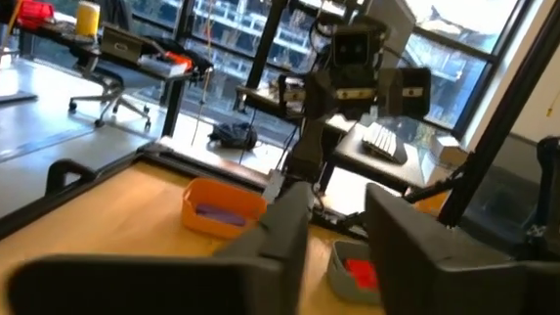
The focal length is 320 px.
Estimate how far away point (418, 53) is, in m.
3.408
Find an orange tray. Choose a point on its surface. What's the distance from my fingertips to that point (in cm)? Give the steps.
Where the fingertips would meet: at (338, 197), depth: about 11.0 cm
Orange tray: at (203, 198), depth: about 66.0 cm
Forward = object depth - fingertip depth = 66.0 - 11.0 = 55.0 cm
Right of the fingertips: about -23.0 cm
Down from the fingertips: about 9.8 cm
Straight-line distance = sqrt(forward^2 + right^2 + down^2) = sqrt(55.0^2 + (-23.0)^2 + 9.8^2) = 60.4 cm
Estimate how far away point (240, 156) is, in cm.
308.3
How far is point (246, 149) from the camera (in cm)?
328.6
